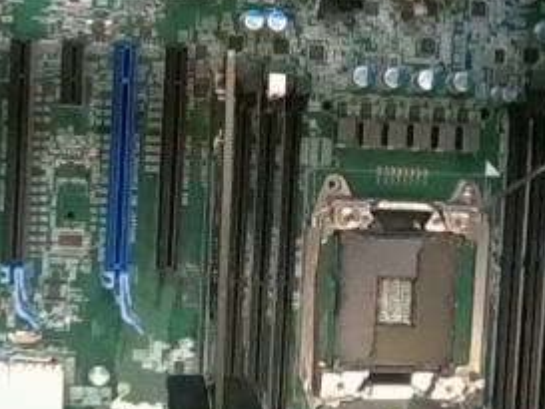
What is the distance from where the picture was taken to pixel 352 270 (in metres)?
0.334

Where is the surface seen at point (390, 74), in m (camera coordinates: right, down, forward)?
(0.046, -0.053, 0.324)

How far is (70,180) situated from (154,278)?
53 millimetres

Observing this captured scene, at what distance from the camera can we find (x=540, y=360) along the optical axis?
0.352 meters

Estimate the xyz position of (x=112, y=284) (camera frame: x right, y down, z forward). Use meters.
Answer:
(-0.063, 0.031, 0.304)

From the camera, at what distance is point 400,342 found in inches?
13.41

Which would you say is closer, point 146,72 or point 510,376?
point 146,72

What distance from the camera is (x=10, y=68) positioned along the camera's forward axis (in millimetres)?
294

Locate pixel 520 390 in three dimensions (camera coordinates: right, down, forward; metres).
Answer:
(0.101, 0.077, 0.350)

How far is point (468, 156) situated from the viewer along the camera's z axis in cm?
34.0

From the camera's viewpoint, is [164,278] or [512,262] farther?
[512,262]

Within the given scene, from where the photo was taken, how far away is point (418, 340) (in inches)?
13.48

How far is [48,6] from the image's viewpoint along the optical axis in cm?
30.4

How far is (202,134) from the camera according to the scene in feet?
1.048

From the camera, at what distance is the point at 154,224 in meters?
0.318

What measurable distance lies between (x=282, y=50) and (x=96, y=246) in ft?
0.361

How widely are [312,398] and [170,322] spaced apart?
2.61 inches

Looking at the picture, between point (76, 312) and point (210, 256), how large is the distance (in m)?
0.059

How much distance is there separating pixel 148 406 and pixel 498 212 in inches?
6.54

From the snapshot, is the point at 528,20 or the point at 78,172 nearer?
the point at 78,172

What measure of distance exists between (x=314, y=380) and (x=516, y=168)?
12.1cm
